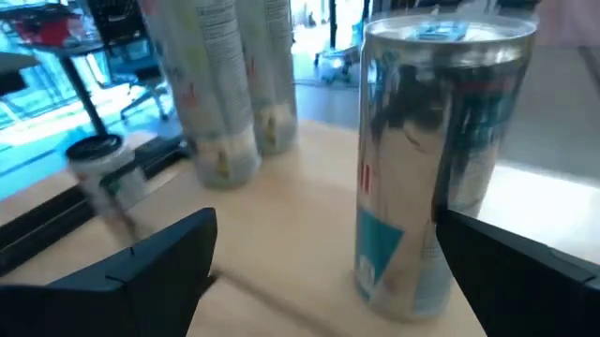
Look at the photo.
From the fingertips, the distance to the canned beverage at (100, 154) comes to 28.8 cm.
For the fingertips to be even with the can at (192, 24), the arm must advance 10.0 cm.
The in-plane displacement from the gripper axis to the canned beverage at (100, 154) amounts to 21.4 cm left and 3.7 cm down.
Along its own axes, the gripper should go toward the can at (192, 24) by 7.7 cm left and 7.2 cm up.
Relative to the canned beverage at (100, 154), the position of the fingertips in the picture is lower.
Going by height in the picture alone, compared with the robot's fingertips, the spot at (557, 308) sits lower.
